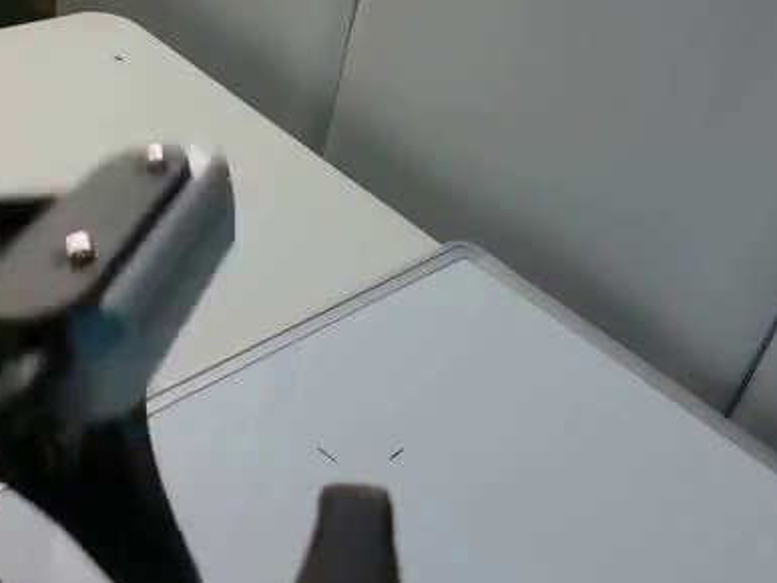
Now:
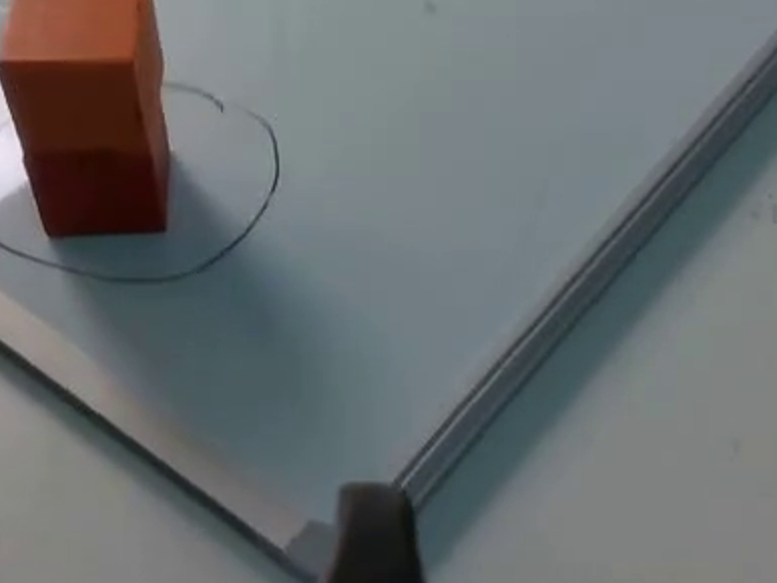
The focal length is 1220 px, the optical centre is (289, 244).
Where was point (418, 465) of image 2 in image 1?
out of view
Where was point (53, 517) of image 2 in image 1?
out of view
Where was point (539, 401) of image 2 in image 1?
out of view
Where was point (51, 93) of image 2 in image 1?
out of view
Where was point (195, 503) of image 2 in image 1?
out of view
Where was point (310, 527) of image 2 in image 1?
out of view
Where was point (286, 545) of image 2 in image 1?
out of view
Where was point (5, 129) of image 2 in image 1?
out of view
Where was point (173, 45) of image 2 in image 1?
out of view
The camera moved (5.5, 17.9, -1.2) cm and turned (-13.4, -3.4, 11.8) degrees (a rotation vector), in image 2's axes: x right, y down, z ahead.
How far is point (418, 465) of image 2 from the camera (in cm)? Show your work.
Same point in image 1: out of view, so can't triangulate
Depth by eye ≈ 43.6 cm
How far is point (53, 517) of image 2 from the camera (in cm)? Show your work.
Same point in image 1: out of view, so can't triangulate
Depth by eye ≈ 42.9 cm
